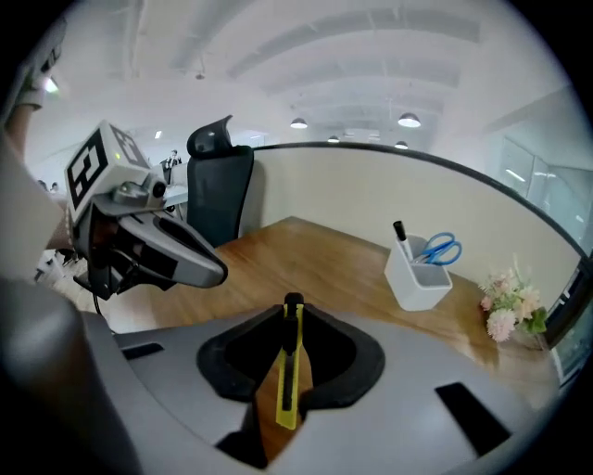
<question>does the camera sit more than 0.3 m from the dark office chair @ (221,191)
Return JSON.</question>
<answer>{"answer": true}</answer>
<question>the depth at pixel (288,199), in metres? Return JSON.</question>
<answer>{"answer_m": 0.554}</answer>
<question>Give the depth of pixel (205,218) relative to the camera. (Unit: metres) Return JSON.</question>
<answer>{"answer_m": 0.685}</answer>
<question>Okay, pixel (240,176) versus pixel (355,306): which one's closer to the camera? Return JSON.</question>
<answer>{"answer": "pixel (355,306)"}</answer>
